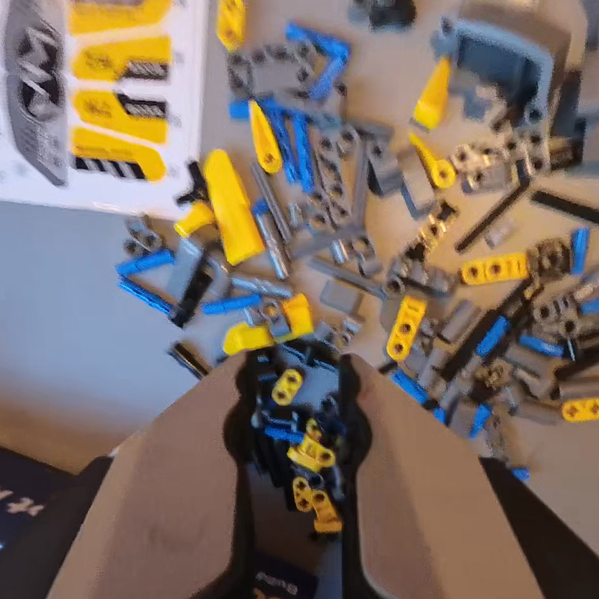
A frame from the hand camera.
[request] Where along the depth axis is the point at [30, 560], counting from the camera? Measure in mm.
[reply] roughly 68 mm
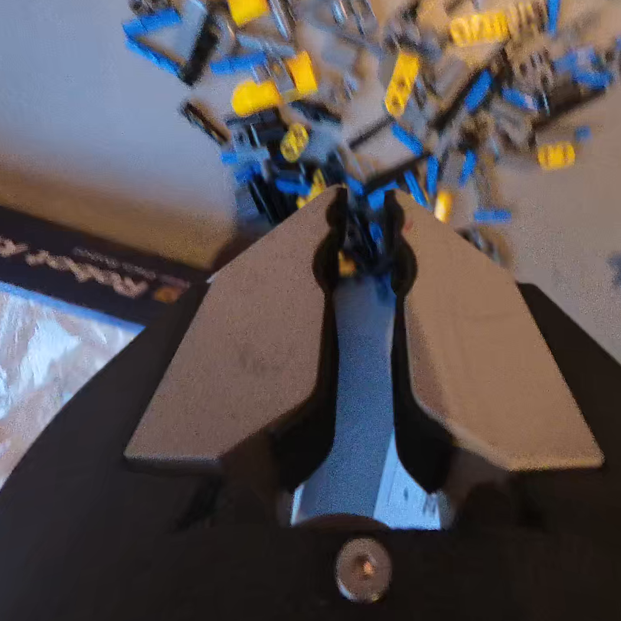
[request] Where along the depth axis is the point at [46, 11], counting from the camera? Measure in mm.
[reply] roughly 198 mm
